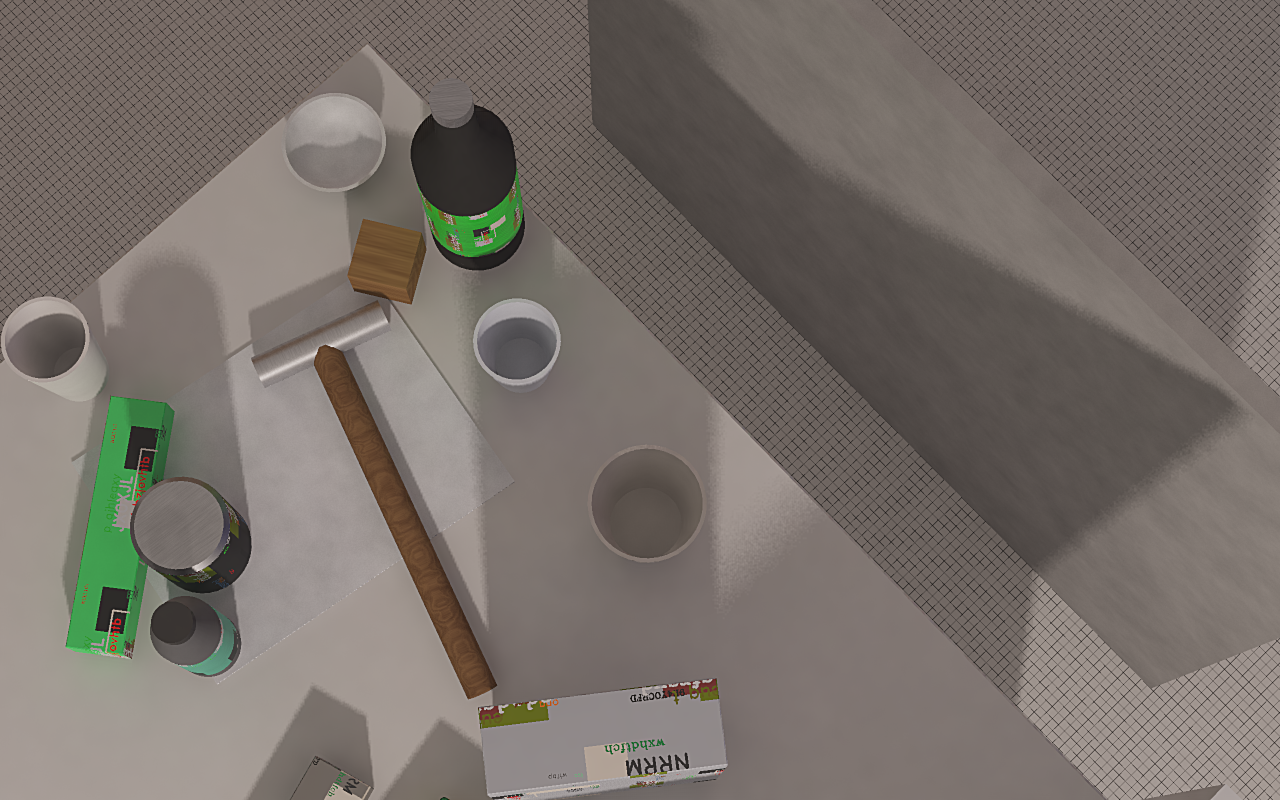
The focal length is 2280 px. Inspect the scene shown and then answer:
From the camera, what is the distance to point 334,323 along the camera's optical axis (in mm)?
1805

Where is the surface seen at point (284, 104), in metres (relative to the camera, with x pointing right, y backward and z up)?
(-0.411, -2.633, 0.341)

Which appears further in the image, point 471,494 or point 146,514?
point 471,494

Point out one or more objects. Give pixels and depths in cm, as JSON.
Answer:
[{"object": "block", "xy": [387, 261], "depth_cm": 179.2}, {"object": "cup", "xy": [54, 349], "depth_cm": 180.5}]

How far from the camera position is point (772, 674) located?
1775 mm

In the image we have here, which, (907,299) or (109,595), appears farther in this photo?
(907,299)

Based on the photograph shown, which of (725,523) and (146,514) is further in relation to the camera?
(725,523)

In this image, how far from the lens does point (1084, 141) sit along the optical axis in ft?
8.630

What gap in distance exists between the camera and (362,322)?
180.3 cm

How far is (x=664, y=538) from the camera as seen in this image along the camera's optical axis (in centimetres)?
179.3

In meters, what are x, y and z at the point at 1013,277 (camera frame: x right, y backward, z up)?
(0.306, -1.867, 0.100)

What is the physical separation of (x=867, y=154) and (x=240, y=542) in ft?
2.037

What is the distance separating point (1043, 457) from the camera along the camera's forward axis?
7.137 ft

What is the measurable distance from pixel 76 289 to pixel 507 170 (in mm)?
1070

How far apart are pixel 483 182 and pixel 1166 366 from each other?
0.539m

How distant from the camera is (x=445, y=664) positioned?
177.5 cm

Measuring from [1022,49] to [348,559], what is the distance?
1219 mm

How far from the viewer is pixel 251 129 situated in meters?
2.626
